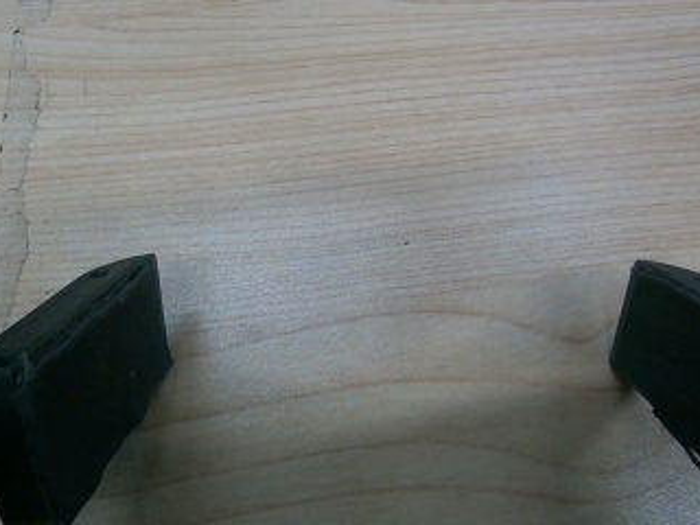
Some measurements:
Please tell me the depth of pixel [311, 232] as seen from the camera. It's 0.121 m away.
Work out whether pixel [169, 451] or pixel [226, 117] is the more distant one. I'd go with pixel [226, 117].
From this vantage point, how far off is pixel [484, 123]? Its depth is about 0.132 m.
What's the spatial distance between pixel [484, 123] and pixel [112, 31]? Around 0.111 m.
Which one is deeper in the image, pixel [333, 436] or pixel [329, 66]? Pixel [329, 66] lies farther out.
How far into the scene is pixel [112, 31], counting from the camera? It's roughly 0.138 m from the lens.
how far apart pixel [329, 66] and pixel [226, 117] I'd say 0.032 m.
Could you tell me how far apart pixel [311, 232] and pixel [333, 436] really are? Roughly 0.049 m in a straight line.
